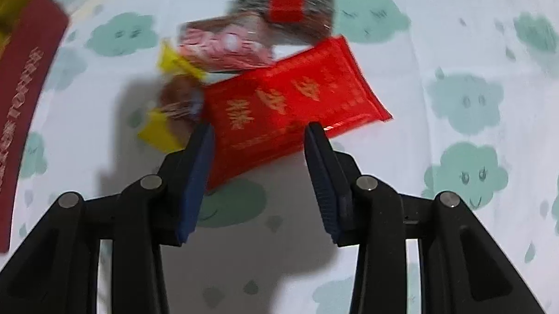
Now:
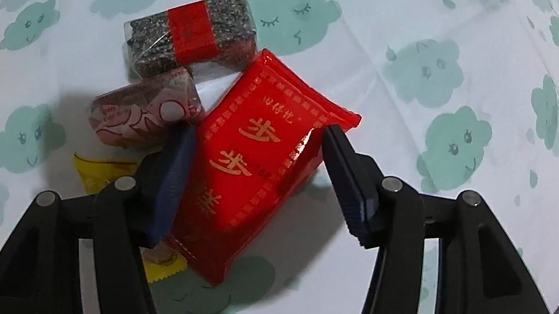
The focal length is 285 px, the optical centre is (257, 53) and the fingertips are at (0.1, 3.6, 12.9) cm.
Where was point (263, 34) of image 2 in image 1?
[342, 22]
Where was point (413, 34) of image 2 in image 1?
[467, 67]
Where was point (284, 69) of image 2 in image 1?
[348, 52]
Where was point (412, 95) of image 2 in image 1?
[444, 114]
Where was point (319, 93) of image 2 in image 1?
[366, 81]
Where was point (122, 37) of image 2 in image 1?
out of view
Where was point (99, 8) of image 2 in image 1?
out of view
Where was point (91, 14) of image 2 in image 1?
out of view
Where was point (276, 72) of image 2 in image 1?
[341, 52]
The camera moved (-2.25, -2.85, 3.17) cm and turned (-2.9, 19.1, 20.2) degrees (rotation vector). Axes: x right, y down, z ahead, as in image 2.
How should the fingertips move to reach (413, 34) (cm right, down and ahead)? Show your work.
In image 1: (467, 67)
Lens distortion: too large to triangulate
Estimated depth ≈ 16.7 cm
Right of the camera ≈ 10.3 cm
Down from the camera ≈ -1.2 cm
From the fingertips = (right, down, depth) - fingertips = (10.3, -1.2, 16.7) - (0.1, 3.6, 12.9) = (10.2, -4.8, 3.8) cm
Between the fingers? no
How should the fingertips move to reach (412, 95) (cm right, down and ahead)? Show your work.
In image 1: (444, 114)
Lens distortion: too large to triangulate
Estimated depth ≈ 14.7 cm
Right of the camera ≈ 9.0 cm
Down from the camera ≈ 2.5 cm
From the fingertips = (right, down, depth) - fingertips = (9.0, 2.5, 14.7) - (0.1, 3.6, 12.9) = (8.9, -1.1, 1.8) cm
Between the fingers? no
